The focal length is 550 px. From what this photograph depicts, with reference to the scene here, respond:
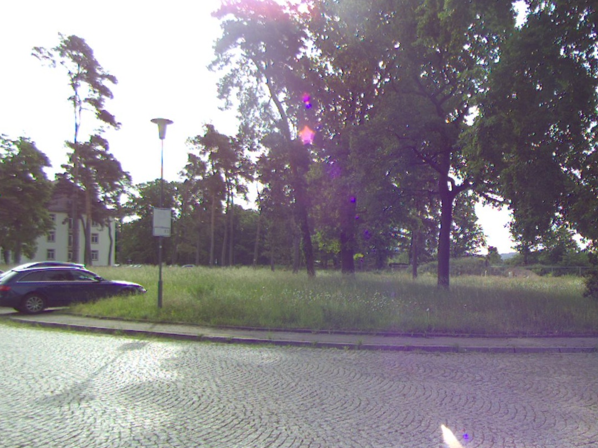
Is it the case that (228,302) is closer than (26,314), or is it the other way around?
(228,302)

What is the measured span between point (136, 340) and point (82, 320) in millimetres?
4217

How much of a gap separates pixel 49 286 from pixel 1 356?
33.7 ft

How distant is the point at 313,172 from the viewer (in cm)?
4298

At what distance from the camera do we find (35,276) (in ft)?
61.1

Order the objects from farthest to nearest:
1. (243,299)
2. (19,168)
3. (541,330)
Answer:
(19,168) → (243,299) → (541,330)

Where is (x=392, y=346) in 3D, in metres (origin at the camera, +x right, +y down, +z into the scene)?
(1.87, 2.36, 10.65)

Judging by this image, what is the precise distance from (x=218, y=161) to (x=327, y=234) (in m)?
34.3

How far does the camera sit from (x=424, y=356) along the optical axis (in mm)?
9244

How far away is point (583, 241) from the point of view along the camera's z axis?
1868 cm

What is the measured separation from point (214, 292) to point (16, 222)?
76.3 metres

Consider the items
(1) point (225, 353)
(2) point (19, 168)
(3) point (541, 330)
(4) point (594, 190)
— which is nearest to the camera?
(1) point (225, 353)

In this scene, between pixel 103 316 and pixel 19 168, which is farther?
pixel 19 168

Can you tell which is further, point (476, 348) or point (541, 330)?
point (541, 330)

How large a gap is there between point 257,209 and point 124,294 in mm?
22798

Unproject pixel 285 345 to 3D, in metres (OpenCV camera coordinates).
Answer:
(-0.25, 2.26, 10.53)

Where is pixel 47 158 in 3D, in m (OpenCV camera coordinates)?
(-35.57, -8.80, 85.69)

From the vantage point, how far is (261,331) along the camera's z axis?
12276mm

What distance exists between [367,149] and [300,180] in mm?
14606

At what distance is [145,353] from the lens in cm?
947

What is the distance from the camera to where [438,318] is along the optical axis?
12.6 metres

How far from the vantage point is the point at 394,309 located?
1319 centimetres

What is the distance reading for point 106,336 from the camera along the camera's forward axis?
37.9 feet
